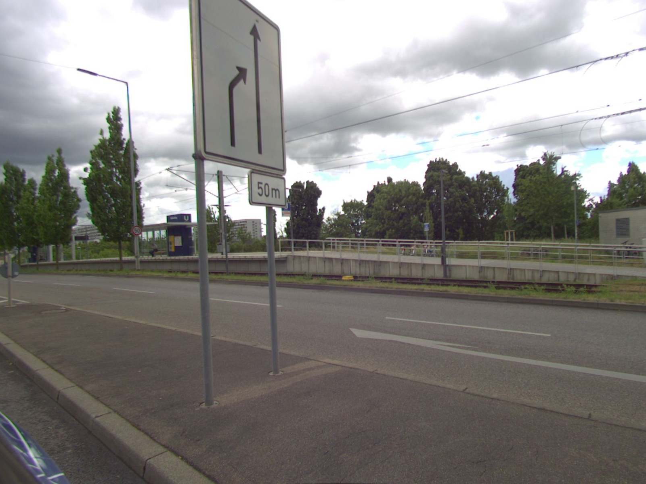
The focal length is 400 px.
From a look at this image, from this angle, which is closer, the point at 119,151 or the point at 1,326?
the point at 1,326

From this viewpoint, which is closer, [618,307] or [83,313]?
[618,307]

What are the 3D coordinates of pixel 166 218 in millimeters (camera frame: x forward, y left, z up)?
(36400, 13775, 1993)

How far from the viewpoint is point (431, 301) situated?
9.96 metres

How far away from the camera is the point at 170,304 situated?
37.0 ft

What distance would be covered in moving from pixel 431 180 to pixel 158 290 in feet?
111

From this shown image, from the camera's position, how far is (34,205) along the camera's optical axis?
33.6 m

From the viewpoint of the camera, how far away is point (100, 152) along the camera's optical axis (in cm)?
2644

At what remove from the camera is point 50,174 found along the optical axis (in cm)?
3335

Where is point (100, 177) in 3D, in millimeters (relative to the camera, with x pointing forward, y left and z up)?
(25973, 13905, 3961)

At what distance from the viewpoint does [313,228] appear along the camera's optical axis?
5728 centimetres

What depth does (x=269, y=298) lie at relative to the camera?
38.8 feet

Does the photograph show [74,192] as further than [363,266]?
Yes

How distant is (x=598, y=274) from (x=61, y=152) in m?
38.6

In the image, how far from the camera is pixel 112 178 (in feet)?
85.6

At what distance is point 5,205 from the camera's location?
39.5 meters

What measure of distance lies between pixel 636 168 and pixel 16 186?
2414 inches

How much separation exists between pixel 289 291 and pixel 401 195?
31943 millimetres

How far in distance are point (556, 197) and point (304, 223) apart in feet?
132

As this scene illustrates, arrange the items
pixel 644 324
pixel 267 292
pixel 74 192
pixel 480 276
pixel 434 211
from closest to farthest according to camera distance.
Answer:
pixel 644 324 < pixel 267 292 < pixel 480 276 < pixel 74 192 < pixel 434 211

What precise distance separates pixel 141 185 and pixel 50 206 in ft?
34.0

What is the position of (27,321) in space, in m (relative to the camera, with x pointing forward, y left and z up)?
(8.10, 5.70, -1.49)

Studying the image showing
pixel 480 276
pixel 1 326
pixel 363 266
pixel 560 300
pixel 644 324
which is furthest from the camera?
pixel 363 266
